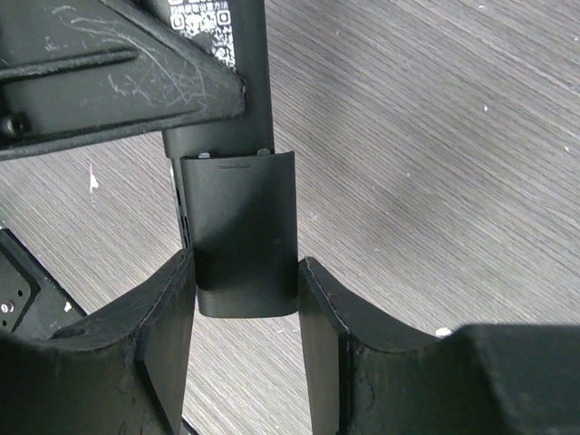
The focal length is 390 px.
Is the camera more than 40 mm away from the spot at (114, 304)?
Yep.
Please report the distance between the lens and the spot at (568, 256). (in millimetres) Leave out the unit.
221
Tell me: the spot at (321, 168) or the spot at (236, 114), which is nearer the camera?
spot at (236, 114)
What's the distance from my viewpoint to the spot at (93, 140) (millimetres)? Leave out the unit.
118
